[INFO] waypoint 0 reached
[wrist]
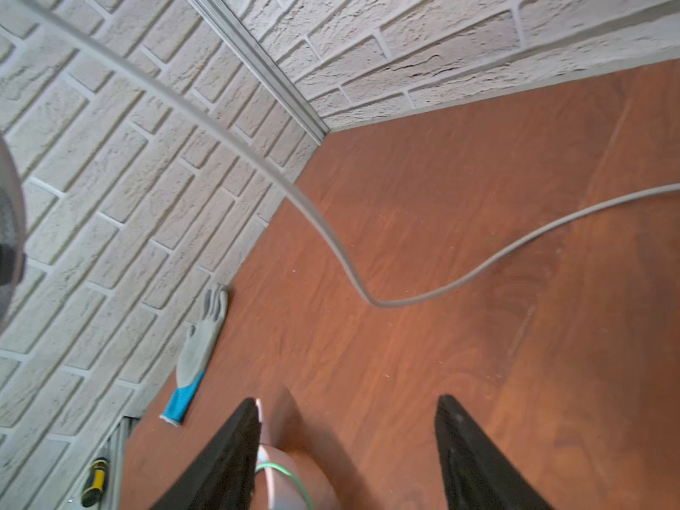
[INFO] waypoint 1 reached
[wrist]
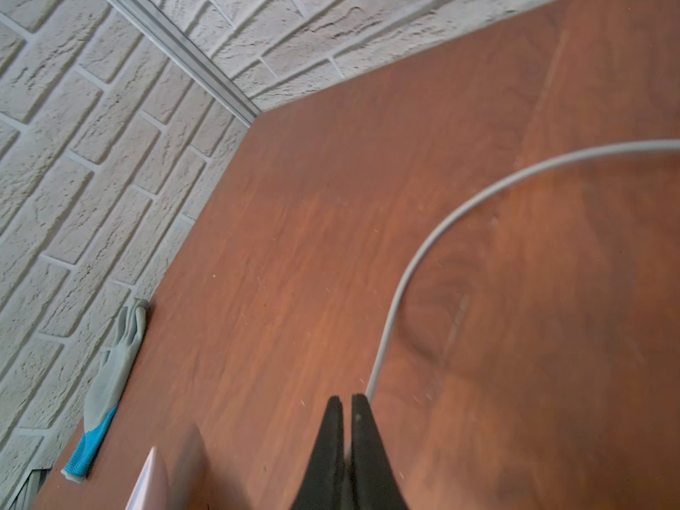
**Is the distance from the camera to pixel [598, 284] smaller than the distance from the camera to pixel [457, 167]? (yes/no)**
Yes

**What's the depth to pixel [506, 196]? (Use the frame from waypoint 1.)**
Somewhere near 160 millimeters.

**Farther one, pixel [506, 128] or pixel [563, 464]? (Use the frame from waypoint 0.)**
Pixel [506, 128], it's more distant.

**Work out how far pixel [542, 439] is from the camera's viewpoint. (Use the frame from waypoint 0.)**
About 162 millimeters from the camera.

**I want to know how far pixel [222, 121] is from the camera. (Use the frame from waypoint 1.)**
Close to 617 millimeters.

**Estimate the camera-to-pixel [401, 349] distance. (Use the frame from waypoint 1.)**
Somewhere near 164 millimeters.

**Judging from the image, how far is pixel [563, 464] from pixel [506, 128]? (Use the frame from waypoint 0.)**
275 millimeters or so.

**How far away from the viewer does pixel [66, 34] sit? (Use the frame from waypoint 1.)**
Maybe 452 millimeters.

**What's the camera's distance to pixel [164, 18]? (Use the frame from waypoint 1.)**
504 millimeters, roughly.

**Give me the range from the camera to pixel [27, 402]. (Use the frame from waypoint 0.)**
Around 533 millimeters.

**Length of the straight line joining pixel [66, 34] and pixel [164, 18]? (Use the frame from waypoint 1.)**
Estimated: 146 millimeters.

